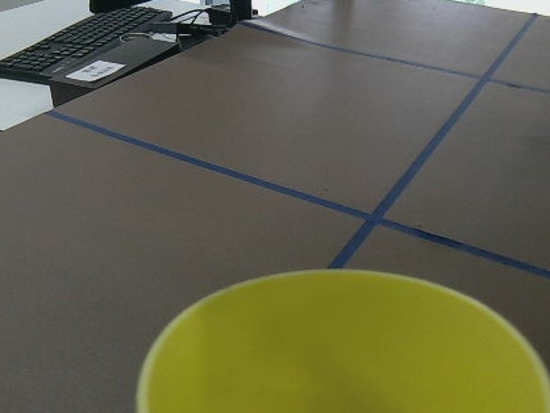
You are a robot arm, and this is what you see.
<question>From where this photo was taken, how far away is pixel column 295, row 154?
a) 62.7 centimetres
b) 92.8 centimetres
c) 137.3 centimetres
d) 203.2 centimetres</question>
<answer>a</answer>
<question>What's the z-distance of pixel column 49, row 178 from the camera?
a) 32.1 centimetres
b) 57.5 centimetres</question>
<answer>b</answer>
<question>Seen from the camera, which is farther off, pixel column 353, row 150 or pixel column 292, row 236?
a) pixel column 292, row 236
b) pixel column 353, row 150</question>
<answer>b</answer>
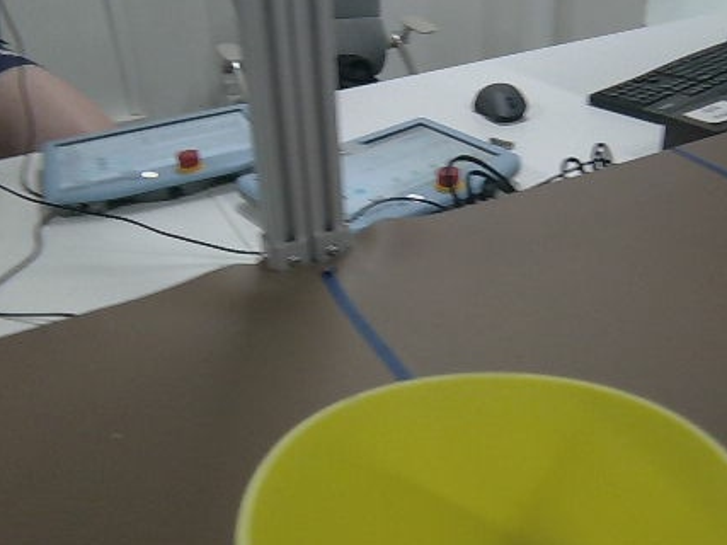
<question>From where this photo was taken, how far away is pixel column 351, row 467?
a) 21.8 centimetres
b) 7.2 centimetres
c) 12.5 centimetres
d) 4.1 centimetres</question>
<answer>c</answer>
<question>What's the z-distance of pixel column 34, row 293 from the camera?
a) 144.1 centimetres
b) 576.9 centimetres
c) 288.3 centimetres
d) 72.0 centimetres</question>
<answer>d</answer>
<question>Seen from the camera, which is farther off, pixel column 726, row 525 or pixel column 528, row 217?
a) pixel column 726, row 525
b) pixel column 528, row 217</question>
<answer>b</answer>
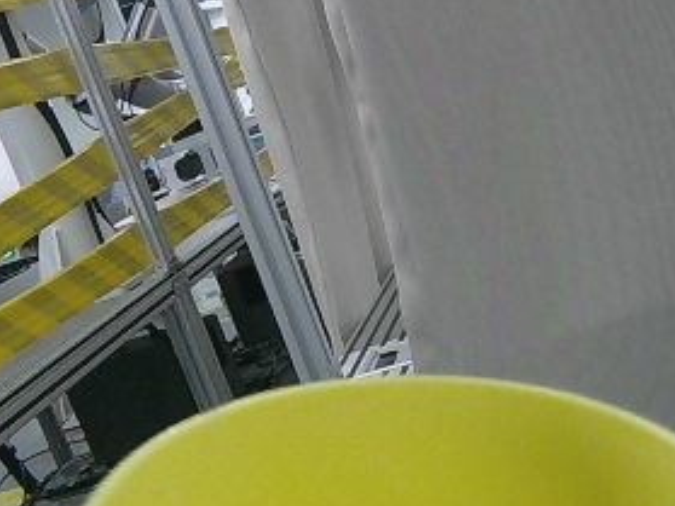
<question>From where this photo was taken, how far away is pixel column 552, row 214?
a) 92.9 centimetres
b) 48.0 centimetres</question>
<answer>a</answer>
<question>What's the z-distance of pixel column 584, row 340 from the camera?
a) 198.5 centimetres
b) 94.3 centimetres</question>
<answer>b</answer>
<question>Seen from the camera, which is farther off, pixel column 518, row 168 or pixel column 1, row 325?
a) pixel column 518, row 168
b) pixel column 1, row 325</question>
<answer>b</answer>
